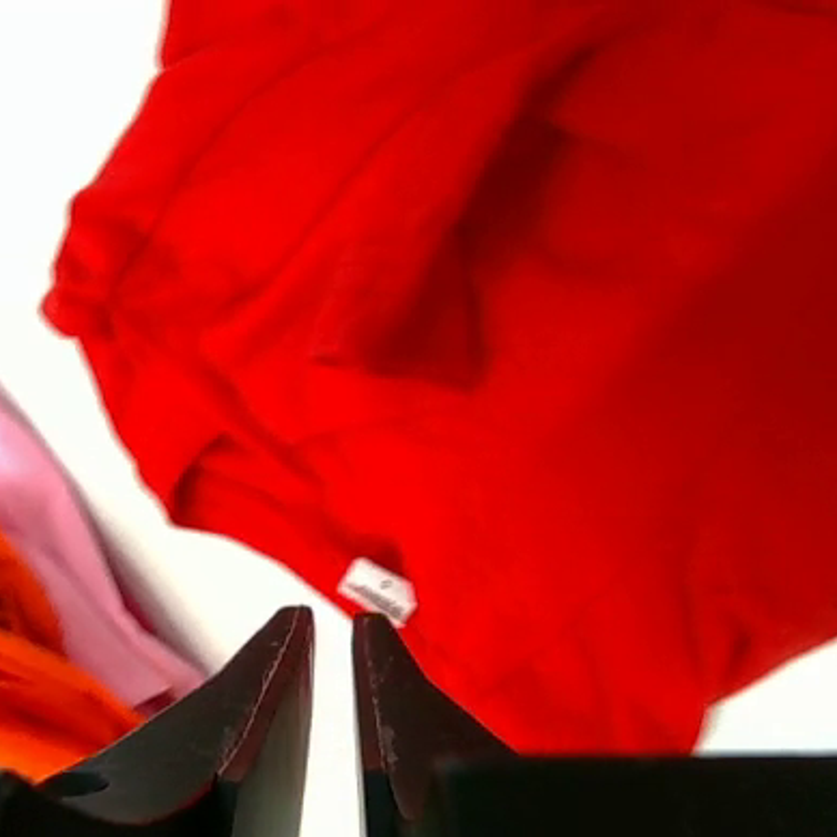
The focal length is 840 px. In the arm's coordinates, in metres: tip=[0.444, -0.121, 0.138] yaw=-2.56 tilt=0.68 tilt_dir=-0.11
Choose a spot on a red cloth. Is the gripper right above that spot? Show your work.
Red cloth: at (627, 321)
Spot straight below the gripper: (556, 436)
Gap right in the image ≈ 0.015 m
Gap up in the image ≈ 0.033 m
Image right, in the arm's axes = (cos(yaw), sin(yaw)) = (cos(-2.56), sin(-2.56)) = (-0.836, -0.549)
Image up, in the arm's axes = (-sin(yaw), cos(yaw)) = (0.549, -0.836)
Move = gap right · image right + gap up · image up = 0.015 · (-0.836, -0.549) + 0.033 · (0.549, -0.836) = (0.006, -0.036) m
Target = tip + move = (0.444, -0.121) + (0.006, -0.036) = (0.450, -0.157) m
Distance to move = √(0.006² + (-0.036)²) = 0.036 m
Lined up (within 0.02 m)? 0.036 ≥ 0.02, so no
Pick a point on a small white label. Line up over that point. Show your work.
Small white label: at (369, 582)
Spot straight below the gripper: (556, 436)
Gap right in the image ≈ -0.062 m
Gap up in the image ≈ -0.067 m
Image right, in the arm's axes = (cos(yaw), sin(yaw)) = (cos(-2.56), sin(-2.56)) = (-0.836, -0.549)
Image up, in the arm's axes = (-sin(yaw), cos(yaw)) = (0.549, -0.836)
Move = gap right · image right + gap up · image up = -0.062 · (-0.836, -0.549) + (-0.067) · (0.549, -0.836) = (0.015, 0.090) m
Target = tip + move = (0.444, -0.121) + (0.015, 0.090) = (0.459, -0.031) m
Distance to move = √(0.015² + 0.090²) = 0.091 m
Already lined up (within 0.02 m)? 0.091 ≥ 0.02, so no
